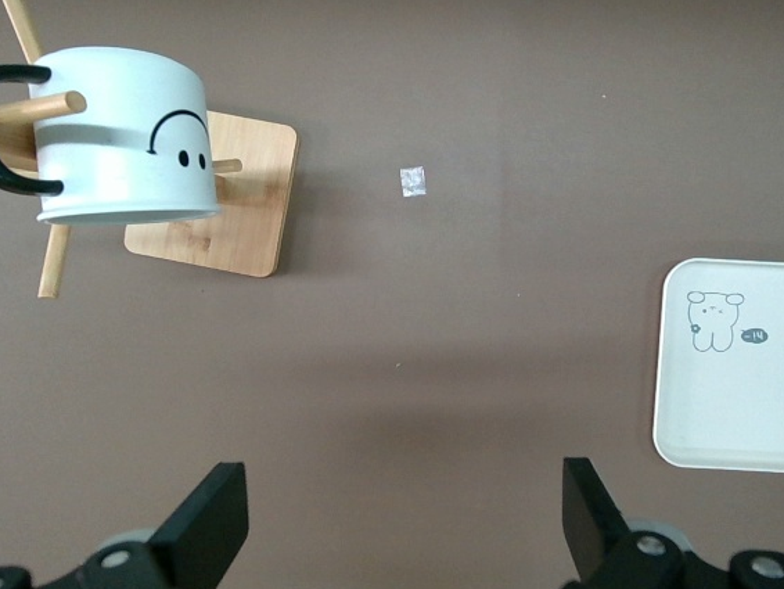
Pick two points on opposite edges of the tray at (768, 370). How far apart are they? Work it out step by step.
Physical size ≈ 21.7 cm
Edges: (766, 470), (776, 264)
Size in pixels = sqrt((776 - 766)^2 + (470 - 264)^2) = 206 px
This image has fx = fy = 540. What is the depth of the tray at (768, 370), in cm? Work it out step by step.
Distance from the camera = focal length * physical size / size in pixels = 540 * 21.7 / 206 = 56.9 cm
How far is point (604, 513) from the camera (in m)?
0.118
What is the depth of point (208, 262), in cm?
55.7
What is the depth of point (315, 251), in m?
0.564
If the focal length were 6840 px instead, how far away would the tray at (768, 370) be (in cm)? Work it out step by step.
Distance from the camera = focal length * physical size / size in pixels = 6840 * 21.7 / 206 = 720.5 cm
